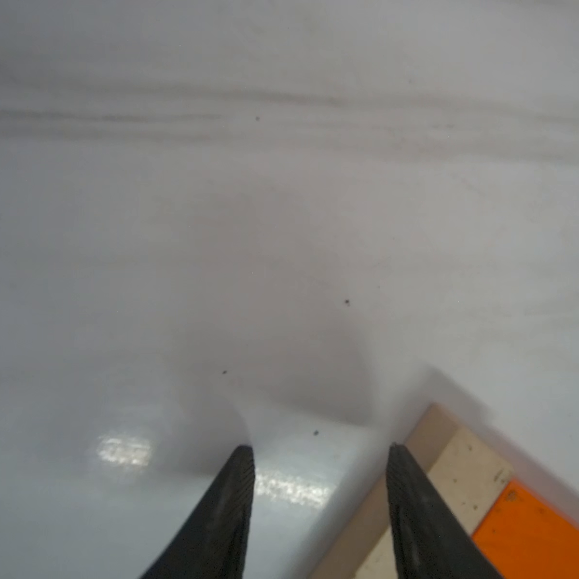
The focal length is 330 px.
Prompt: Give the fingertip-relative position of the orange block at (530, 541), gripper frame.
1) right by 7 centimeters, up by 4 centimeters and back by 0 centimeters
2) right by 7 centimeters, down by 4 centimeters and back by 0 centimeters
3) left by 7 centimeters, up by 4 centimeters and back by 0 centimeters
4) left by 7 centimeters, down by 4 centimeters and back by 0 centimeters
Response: 2) right by 7 centimeters, down by 4 centimeters and back by 0 centimeters

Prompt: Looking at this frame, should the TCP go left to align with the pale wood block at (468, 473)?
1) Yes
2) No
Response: 2) No

